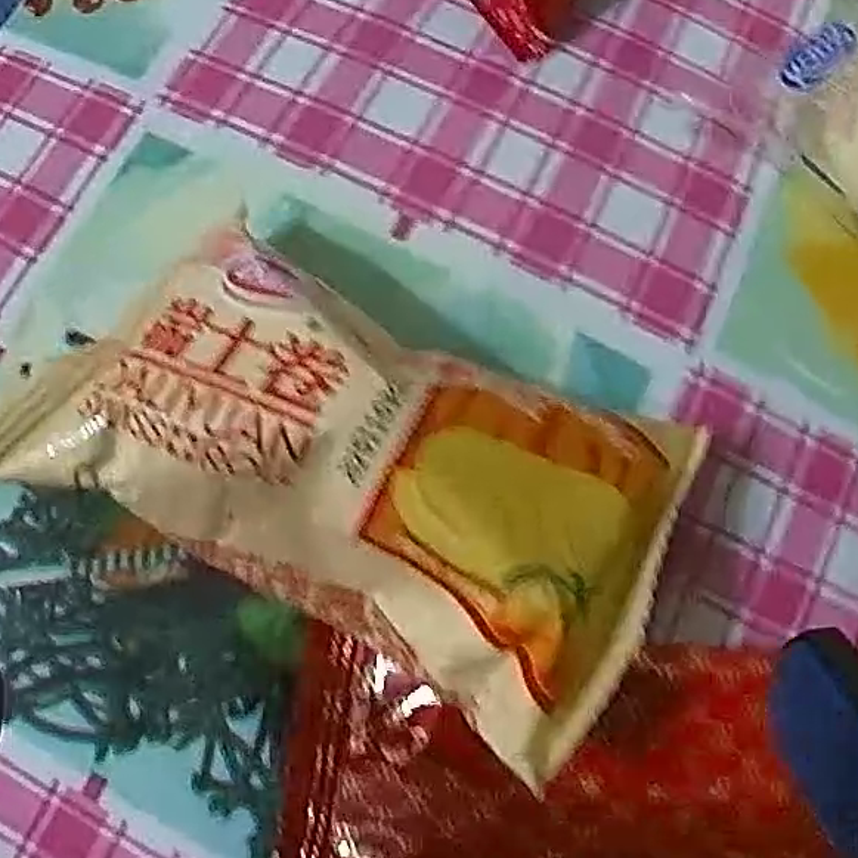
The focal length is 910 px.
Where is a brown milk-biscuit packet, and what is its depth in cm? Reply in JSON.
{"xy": [480, 523], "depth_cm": 12.0}
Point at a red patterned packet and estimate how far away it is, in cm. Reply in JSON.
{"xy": [678, 830], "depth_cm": 13.3}
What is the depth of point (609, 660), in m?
0.123
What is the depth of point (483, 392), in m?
0.130
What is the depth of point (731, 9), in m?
0.198
